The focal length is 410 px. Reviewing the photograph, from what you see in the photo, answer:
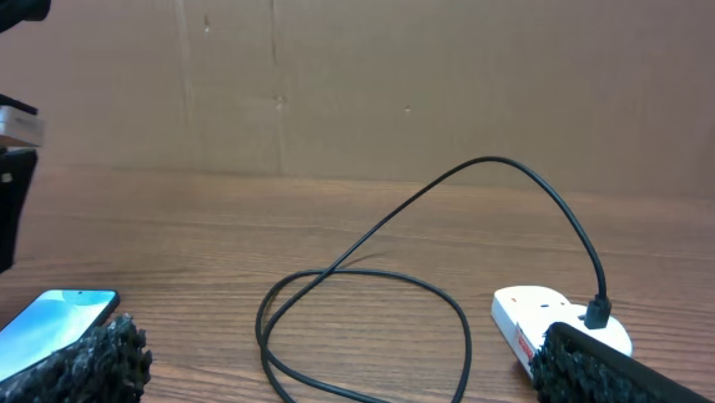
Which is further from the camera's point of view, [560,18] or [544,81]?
[544,81]

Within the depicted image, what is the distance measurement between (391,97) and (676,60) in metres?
0.371

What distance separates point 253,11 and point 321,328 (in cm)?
43.7

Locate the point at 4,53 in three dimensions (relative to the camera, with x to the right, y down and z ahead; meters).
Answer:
(-0.550, -0.231, 0.606)

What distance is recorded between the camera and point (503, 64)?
0.550 metres

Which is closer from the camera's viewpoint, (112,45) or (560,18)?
(560,18)

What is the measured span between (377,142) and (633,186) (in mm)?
383

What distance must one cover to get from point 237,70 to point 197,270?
312 mm

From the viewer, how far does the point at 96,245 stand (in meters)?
0.460

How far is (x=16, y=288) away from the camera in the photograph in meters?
0.389

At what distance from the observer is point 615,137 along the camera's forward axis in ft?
1.891

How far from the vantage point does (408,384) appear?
0.986 ft

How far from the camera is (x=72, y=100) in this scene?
628mm

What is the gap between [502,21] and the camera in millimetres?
528

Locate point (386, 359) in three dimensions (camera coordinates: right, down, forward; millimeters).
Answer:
(22, 125, 322)

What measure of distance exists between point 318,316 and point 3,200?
0.243m

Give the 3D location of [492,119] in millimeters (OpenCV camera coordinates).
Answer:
(193, -118, 582)

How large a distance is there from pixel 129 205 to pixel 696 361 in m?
0.636

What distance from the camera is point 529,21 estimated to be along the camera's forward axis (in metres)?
0.524

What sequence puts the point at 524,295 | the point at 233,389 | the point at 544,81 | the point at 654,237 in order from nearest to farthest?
the point at 233,389
the point at 524,295
the point at 654,237
the point at 544,81

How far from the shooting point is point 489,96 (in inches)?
22.43

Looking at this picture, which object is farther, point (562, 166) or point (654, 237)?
point (562, 166)

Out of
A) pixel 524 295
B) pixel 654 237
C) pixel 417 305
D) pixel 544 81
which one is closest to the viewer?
pixel 524 295
